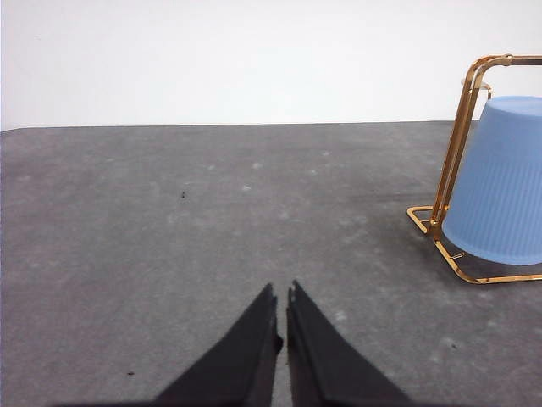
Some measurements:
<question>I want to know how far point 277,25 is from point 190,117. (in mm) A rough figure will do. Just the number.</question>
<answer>223</answer>
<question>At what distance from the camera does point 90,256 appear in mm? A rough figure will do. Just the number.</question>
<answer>360</answer>
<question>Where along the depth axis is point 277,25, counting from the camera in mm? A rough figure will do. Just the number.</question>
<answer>648</answer>
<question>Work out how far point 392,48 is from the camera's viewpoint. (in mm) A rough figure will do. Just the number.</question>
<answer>680</answer>
